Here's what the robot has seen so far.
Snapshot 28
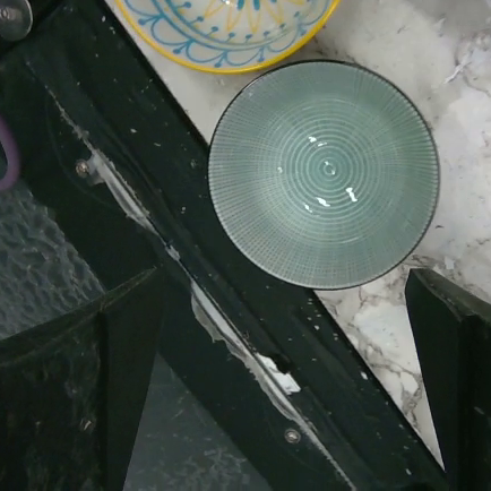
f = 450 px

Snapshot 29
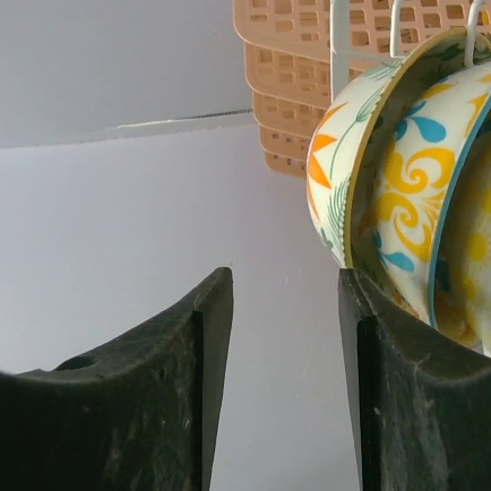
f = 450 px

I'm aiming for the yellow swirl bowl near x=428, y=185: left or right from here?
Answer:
right
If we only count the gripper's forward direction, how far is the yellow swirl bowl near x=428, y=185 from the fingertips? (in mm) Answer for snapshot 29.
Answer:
10mm
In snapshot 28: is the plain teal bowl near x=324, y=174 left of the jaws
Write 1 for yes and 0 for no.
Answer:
0
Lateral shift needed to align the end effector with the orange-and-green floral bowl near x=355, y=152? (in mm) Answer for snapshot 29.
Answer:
right by 23mm
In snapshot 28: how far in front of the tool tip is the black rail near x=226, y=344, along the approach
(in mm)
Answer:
53mm
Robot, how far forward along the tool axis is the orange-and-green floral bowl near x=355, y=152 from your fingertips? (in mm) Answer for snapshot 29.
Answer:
30mm
